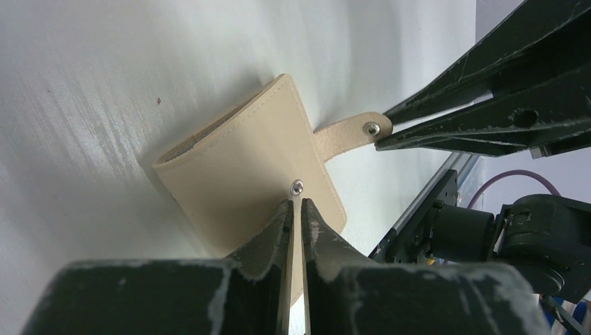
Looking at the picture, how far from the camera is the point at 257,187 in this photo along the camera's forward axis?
0.437 ft

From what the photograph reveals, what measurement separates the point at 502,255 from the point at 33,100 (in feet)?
1.118

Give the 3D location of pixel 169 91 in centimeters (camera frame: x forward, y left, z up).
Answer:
(11.7, 5.1, 3.0)

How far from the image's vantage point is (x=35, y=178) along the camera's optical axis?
9.0 centimetres

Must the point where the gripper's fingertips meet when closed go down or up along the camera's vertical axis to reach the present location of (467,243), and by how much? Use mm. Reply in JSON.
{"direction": "down", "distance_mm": 59}

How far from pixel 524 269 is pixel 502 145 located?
0.150 m

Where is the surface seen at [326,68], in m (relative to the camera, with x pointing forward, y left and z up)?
(0.188, -0.016, 0.063)

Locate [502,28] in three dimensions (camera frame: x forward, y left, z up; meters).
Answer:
(0.131, -0.089, 0.061)

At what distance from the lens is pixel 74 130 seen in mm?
96

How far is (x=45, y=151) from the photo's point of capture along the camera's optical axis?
0.091 meters

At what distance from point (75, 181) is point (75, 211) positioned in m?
0.010

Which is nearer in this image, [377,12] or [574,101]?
[574,101]

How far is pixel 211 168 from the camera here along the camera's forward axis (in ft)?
0.381

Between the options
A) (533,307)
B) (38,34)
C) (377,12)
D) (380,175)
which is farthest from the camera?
(380,175)

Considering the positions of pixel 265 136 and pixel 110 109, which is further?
pixel 265 136

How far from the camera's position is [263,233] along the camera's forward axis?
0.325 feet

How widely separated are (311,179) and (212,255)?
61 mm

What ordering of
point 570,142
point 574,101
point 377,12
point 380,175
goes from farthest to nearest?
point 380,175 → point 377,12 → point 570,142 → point 574,101

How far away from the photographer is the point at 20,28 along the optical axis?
84 mm

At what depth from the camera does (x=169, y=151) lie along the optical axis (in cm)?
11.9

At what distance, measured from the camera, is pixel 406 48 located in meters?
0.271

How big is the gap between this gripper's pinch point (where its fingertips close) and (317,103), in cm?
7.0

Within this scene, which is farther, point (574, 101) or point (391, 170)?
point (391, 170)

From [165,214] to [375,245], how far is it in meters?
0.201

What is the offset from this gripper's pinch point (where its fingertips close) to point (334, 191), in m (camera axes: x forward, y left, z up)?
(0.024, -0.022, 0.005)

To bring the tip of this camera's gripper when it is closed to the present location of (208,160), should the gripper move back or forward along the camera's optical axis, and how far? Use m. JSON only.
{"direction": "back", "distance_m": 0.034}

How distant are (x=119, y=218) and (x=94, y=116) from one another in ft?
0.121
